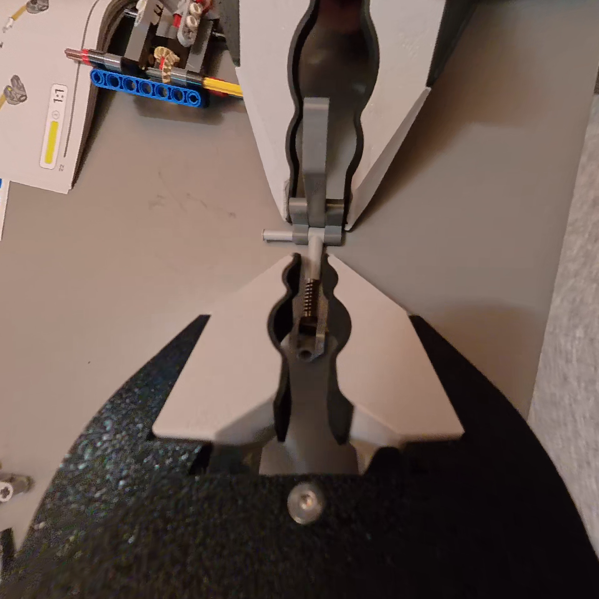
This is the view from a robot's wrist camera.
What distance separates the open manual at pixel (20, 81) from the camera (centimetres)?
I'd say 17.6 centimetres.

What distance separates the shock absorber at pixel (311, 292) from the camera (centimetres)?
I'd say 14.4 centimetres.

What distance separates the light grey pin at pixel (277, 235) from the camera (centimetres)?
I'd say 15.4 centimetres.

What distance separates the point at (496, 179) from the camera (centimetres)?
I'd say 15.0 centimetres.

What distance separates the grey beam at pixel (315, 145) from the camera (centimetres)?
I'd say 10.1 centimetres.

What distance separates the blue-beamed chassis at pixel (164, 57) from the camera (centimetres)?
I'd say 16.6 centimetres.

